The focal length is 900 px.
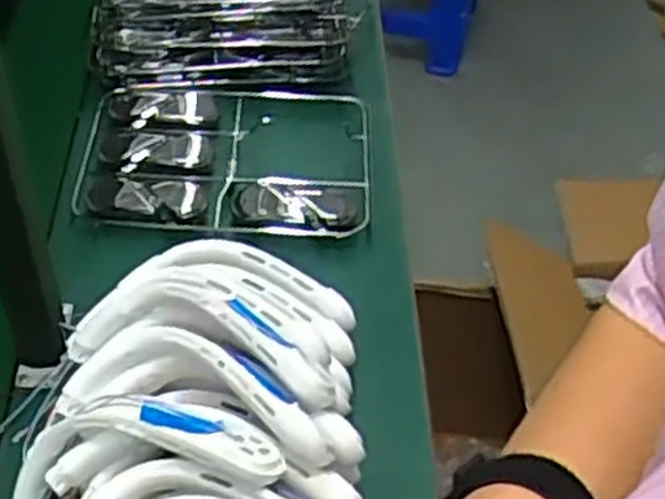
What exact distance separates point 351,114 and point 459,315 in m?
0.488

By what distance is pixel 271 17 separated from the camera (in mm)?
1220

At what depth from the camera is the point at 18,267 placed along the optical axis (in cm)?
81.0

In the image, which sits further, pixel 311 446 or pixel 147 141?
pixel 147 141

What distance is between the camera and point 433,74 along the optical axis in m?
2.658

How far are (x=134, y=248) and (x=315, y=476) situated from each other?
0.368 metres

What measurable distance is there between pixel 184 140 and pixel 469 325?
648mm

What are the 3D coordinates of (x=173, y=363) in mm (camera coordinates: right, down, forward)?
(-139, 100, 784)

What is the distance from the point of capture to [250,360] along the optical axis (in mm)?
741

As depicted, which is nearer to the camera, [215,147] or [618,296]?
[618,296]

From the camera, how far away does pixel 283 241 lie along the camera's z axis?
1000 mm

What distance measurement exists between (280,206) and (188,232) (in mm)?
114

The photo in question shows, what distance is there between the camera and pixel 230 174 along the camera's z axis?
105.6cm

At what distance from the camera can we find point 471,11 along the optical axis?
275.6cm

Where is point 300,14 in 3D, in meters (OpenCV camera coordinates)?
(-0.044, -0.320, 1.226)

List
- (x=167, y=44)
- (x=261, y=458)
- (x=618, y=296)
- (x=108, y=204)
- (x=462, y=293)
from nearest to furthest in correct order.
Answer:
(x=618, y=296) → (x=261, y=458) → (x=108, y=204) → (x=167, y=44) → (x=462, y=293)

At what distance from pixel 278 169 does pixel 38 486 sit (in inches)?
19.11

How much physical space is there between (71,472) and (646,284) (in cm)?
48.4

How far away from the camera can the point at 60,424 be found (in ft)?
2.345

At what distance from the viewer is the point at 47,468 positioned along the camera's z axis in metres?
0.722

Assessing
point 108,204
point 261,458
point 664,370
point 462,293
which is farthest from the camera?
point 462,293

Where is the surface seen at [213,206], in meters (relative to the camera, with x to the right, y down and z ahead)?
(-0.137, -0.049, 1.030)

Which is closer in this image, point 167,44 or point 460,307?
point 167,44
